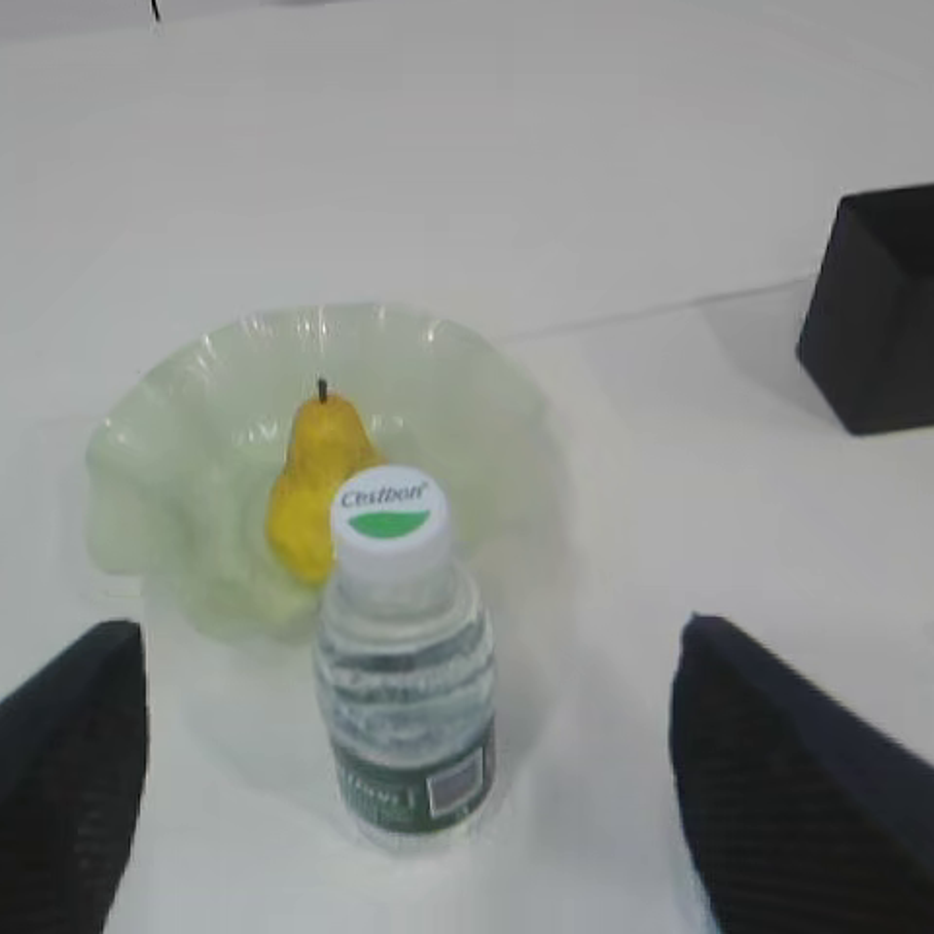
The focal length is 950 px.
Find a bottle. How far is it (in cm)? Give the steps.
Pixel: (403, 682)
Edge pixels: (318, 648), (493, 648)
Span in the image = 493 − 318 = 175 px
Physical span ≈ 5.4 cm
Depth = focal length × physical span ÷ span in the image = 950 × 5.4 ÷ 175 = 29.3 cm
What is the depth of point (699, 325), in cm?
56.8
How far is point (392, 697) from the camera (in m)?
0.282
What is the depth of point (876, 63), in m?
0.784
